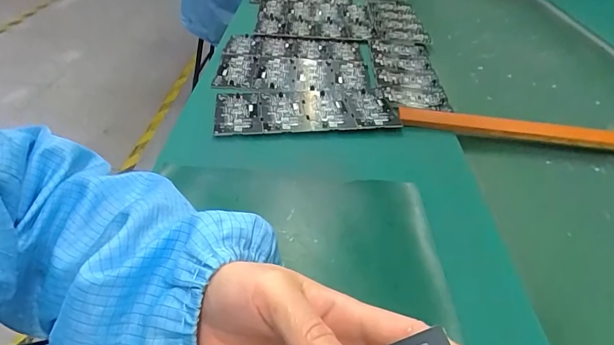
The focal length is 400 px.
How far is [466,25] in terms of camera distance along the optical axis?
80.6 cm

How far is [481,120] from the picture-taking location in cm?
50.6

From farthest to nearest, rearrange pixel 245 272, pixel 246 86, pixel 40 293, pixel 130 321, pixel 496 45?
pixel 496 45 → pixel 246 86 → pixel 40 293 → pixel 130 321 → pixel 245 272

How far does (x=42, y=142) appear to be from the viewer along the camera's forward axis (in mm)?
289

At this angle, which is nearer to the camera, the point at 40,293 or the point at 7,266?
the point at 7,266

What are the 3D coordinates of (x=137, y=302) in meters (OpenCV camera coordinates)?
(-0.092, 0.071, 0.215)

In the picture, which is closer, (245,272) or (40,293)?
(245,272)

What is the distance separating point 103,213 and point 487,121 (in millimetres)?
447

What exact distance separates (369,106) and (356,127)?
6.0 centimetres

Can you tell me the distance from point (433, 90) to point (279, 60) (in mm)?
238

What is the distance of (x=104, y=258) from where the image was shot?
0.703ft

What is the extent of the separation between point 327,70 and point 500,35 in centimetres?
38.3

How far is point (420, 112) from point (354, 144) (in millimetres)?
99

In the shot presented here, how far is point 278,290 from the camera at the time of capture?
17.8 centimetres

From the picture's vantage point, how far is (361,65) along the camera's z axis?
0.61m

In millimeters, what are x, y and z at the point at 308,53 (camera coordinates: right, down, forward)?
(2, -198, 657)

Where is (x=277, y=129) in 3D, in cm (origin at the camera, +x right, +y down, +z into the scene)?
(-3.6, -5.1, 47.2)

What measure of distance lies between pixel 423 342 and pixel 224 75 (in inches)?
19.69

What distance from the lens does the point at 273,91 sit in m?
0.55

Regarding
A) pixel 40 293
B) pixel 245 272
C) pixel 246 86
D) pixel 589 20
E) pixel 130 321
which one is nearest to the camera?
pixel 245 272

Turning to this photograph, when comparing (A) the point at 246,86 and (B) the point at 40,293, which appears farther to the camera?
(A) the point at 246,86

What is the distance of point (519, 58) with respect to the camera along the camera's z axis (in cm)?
78.2

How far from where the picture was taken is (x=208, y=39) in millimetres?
1726
